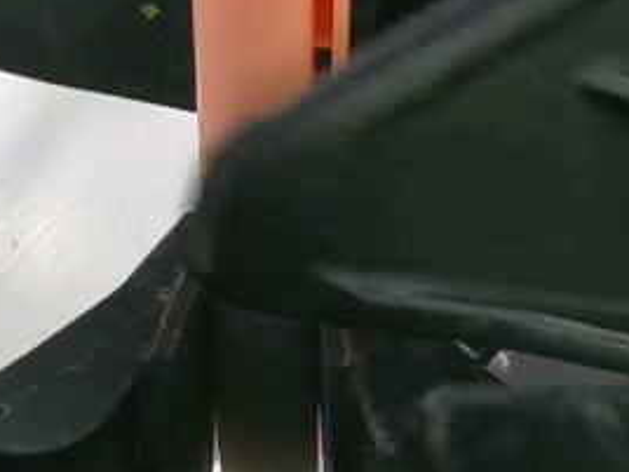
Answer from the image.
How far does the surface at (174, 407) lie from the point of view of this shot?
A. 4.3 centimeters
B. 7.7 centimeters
B
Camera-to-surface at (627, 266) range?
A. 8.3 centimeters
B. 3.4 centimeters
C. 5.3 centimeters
A
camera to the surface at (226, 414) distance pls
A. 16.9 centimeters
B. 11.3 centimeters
B
